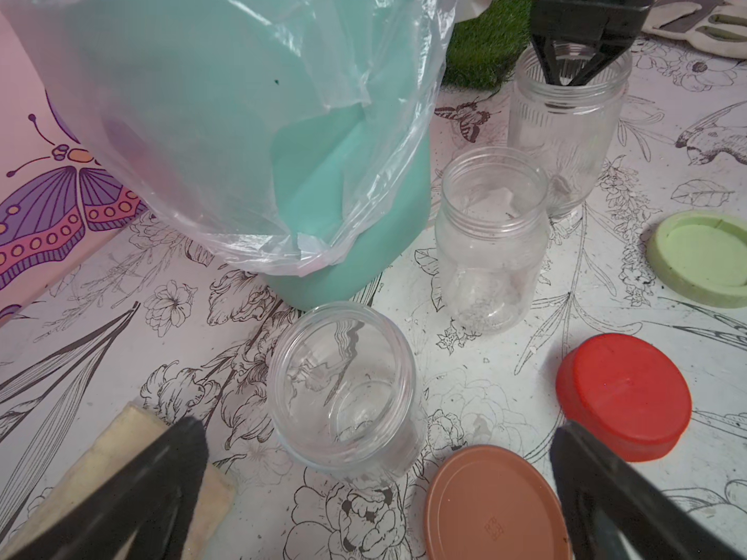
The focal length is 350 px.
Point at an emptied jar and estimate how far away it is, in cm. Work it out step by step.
Location: (366, 438)
Endpoints: (269, 409), (417, 384)
Apparent size = √((417 - 269)² + (409 - 384)²) = 150 px
True size ≈ 7.8 cm
Depth = focal length × true size / apparent size = 350 × 7.8 / 150 = 18.2 cm
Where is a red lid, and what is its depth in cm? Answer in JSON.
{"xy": [622, 386], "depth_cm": 22.3}
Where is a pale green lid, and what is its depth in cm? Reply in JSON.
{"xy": [713, 257], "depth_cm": 28.6}
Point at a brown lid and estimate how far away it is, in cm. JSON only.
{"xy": [492, 508], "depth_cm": 21.0}
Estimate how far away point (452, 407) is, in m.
0.263
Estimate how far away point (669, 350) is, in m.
0.258
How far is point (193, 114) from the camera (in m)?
0.147
